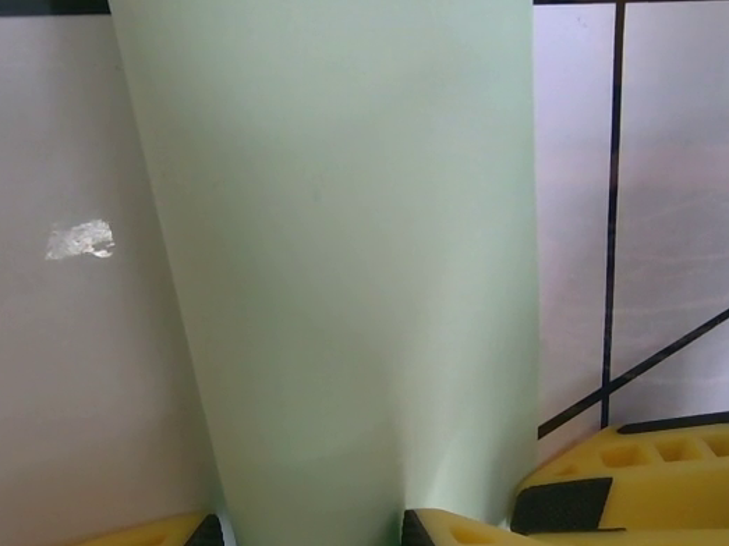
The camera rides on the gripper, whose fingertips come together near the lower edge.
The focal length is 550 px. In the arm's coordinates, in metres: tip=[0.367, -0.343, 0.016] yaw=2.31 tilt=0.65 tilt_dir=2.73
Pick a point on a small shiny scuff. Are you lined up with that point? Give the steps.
Small shiny scuff: at (89, 237)
Going straight down, the gripper lands at: (308, 532)
Offset right in the picture ~ -0.030 m
Offset up in the picture ~ 0.050 m
Picture right, in the arm's axes = (cos(yaw), sin(yaw)) = (cos(2.31), sin(2.31)) = (-0.674, 0.739)
Picture up, in the arm's axes = (-sin(yaw), cos(yaw)) = (-0.739, -0.674)
Move = offset right * picture right + offset up * picture up = -0.030 * (-0.674, 0.739) + 0.050 * (-0.739, -0.674) = (-0.017, -0.056) m
New position = tip + move = (0.367, -0.343) + (-0.017, -0.056) = (0.350, -0.399) m
Length of the move = sqrt((-0.017)**2 + (-0.056)**2) = 0.059 m
Lined up (within 0.02 m)? 0.059 >= 0.02, so no
